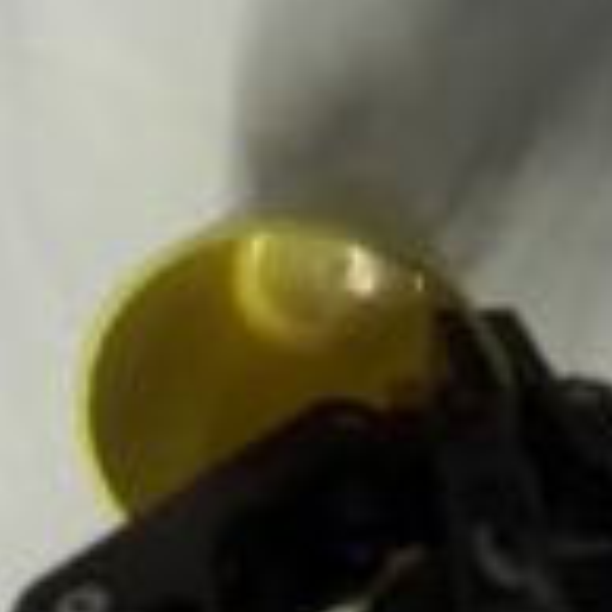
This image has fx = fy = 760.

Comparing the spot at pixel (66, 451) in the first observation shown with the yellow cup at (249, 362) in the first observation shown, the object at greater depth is the spot at pixel (66, 451) in the first observation shown.
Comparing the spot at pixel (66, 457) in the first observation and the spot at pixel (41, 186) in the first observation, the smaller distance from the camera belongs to the spot at pixel (41, 186) in the first observation.
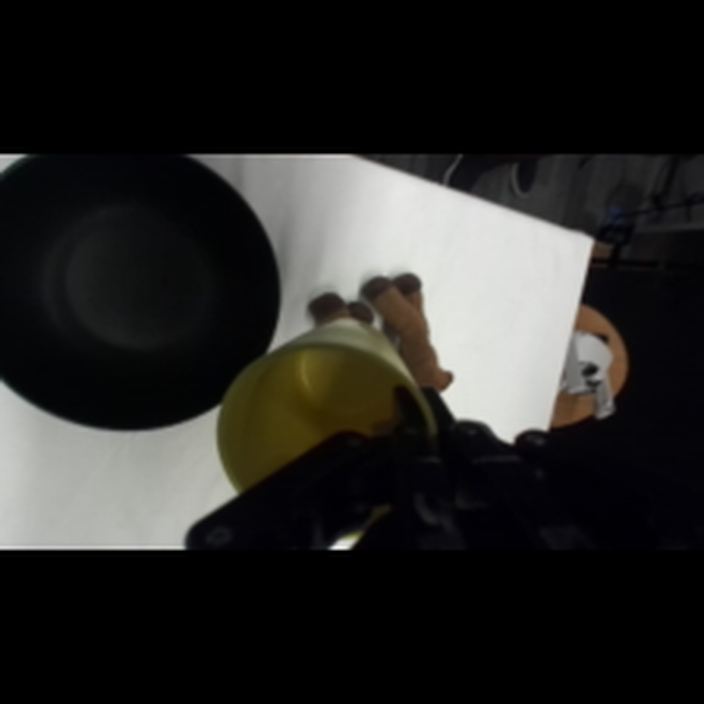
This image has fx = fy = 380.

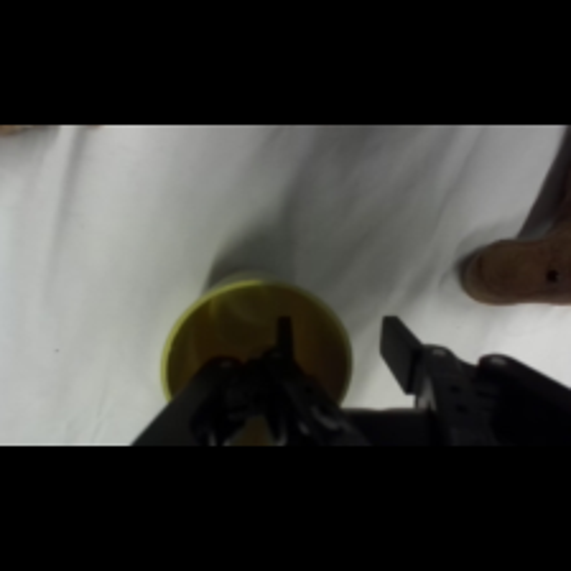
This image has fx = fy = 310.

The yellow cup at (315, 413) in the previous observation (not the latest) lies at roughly 20.3 centimetres from the camera.
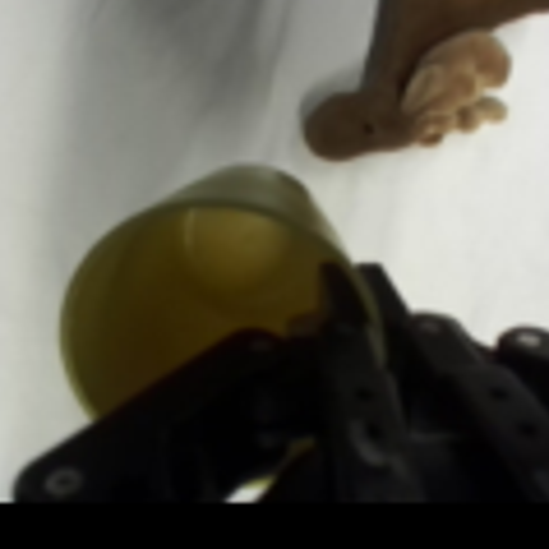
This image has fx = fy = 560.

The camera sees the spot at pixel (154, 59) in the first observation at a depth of 22.3 centimetres.
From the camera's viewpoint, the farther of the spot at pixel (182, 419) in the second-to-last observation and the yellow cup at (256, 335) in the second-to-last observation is the yellow cup at (256, 335) in the second-to-last observation.
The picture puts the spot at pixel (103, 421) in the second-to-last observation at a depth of 21.1 centimetres.
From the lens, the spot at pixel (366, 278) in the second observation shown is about 36.6 centimetres away.
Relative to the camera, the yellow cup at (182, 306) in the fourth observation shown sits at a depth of 19.4 centimetres.
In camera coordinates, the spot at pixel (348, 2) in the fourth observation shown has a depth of 33.2 centimetres.
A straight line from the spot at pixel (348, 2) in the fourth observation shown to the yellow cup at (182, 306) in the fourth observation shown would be 24.0 centimetres long.
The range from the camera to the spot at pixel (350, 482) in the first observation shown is 10.9 centimetres.
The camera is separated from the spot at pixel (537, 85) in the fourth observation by 39.1 centimetres.
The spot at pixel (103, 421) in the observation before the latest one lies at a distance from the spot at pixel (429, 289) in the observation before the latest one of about 24.2 centimetres.
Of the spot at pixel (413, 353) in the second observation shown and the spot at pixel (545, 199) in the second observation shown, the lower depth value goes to the spot at pixel (413, 353) in the second observation shown.
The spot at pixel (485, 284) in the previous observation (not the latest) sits 18.4 centimetres from the camera.
